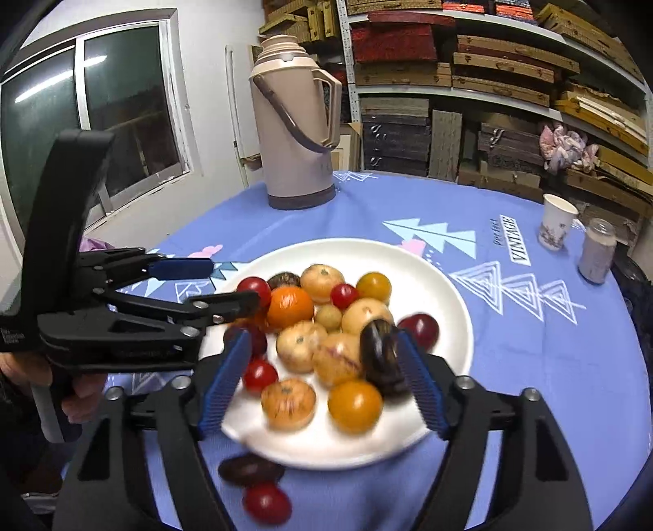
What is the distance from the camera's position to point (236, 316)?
0.504ft

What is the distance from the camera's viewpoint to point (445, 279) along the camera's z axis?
23.3 cm

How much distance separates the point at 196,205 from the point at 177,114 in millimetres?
583

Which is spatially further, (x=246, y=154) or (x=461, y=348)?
(x=246, y=154)

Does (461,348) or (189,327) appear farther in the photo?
(461,348)

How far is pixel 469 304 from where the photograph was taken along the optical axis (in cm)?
25.1

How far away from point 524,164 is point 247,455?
146.3cm

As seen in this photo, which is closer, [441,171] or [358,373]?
[358,373]

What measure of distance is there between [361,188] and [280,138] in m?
0.222

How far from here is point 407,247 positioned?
1.157 ft

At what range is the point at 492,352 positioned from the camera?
7.67 inches

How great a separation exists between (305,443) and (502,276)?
309 mm

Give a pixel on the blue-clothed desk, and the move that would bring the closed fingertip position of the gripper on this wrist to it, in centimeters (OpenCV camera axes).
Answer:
(530, 347), offset (21.6, 4.5, 5.5)

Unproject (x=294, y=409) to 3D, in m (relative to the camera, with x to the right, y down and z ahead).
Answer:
(-0.019, 0.094, 0.149)

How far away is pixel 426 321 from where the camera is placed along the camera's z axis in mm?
185

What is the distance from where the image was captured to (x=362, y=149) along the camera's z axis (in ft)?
4.450

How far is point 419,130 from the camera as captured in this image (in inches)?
44.54

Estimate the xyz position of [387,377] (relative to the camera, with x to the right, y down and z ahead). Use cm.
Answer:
(4.4, 7.3, 15.4)
